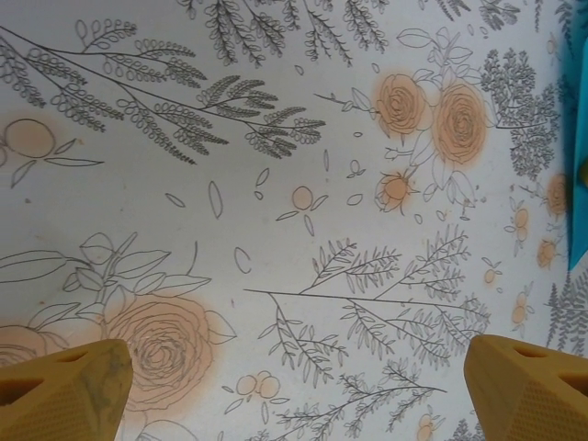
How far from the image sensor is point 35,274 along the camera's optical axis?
0.344 feet

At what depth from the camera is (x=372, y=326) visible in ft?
0.552

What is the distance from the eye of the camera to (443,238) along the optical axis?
0.185 meters

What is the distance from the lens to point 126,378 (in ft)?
0.305

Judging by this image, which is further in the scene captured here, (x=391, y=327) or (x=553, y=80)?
(x=553, y=80)

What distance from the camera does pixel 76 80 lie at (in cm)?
10.5

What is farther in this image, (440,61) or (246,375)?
(440,61)

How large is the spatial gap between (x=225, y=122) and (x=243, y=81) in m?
0.016

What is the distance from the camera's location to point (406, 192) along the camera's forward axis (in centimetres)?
17.0

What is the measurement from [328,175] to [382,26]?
0.226 feet

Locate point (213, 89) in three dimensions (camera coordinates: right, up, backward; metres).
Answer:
(-0.026, 0.045, -0.123)

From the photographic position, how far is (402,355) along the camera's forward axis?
180 mm

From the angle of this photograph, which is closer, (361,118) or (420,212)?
(361,118)

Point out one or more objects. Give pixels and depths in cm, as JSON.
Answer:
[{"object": "sheet", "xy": [524, 197], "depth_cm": 21.5}]

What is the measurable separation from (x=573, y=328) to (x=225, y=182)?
0.920 ft

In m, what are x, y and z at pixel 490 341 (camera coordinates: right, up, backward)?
(0.047, -0.028, -0.084)

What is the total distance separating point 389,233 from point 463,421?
0.132m

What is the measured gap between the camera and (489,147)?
7.67 inches
